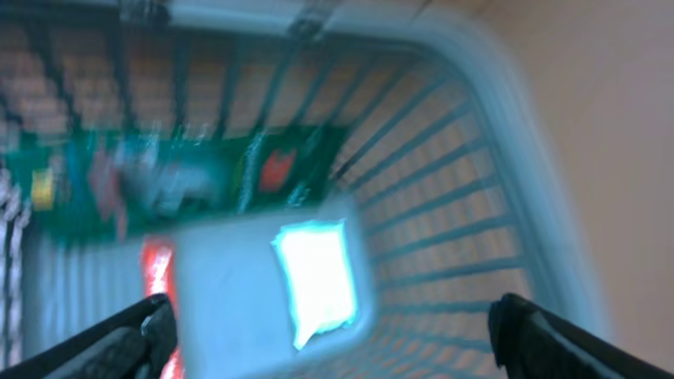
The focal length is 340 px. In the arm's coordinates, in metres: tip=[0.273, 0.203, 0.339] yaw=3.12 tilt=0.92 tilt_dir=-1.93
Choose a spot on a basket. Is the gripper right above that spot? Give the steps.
Basket: pixel (99, 74)
Where the gripper would land: (218, 323)
Offset right in the picture: about -0.113 m
Offset up in the picture: about 0.147 m
Picture right, in the arm's axes = (cos(yaw), sin(yaw)) = (cos(3.12), sin(3.12)) = (-1.000, 0.022)
Picture up, in the arm's axes = (-sin(yaw), cos(yaw)) = (-0.022, -1.000)
Move = offset right * picture right + offset up * picture up = -0.113 * (-1.000, 0.022) + 0.147 * (-0.022, -1.000) = (0.110, -0.149) m
Goal = tip + move = (0.273, 0.203) + (0.110, -0.149) = (0.383, 0.054) m
Length of the move = sqrt(0.110^2 + (-0.149)^2) = 0.185 m
Lined up (within 0.02 m)? 0.185 >= 0.02, so no
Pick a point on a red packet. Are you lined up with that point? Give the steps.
Red packet: pixel (158, 258)
Where the gripper would land: (218, 323)
Offset right in the picture: about -0.070 m
Offset up in the picture: about 0.063 m
Picture right, in the arm's axes = (cos(yaw), sin(yaw)) = (cos(3.12), sin(3.12)) = (-1.000, 0.022)
Picture up, in the arm's axes = (-sin(yaw), cos(yaw)) = (-0.022, -1.000)
Move = offset right * picture right + offset up * picture up = -0.070 * (-1.000, 0.022) + 0.063 * (-0.022, -1.000) = (0.069, -0.065) m
Goal = tip + move = (0.273, 0.203) + (0.069, -0.065) = (0.342, 0.138) m
Length of the move = sqrt(0.069^2 + (-0.065)^2) = 0.095 m
Lined up (within 0.02 m)? 0.095 >= 0.02, so no
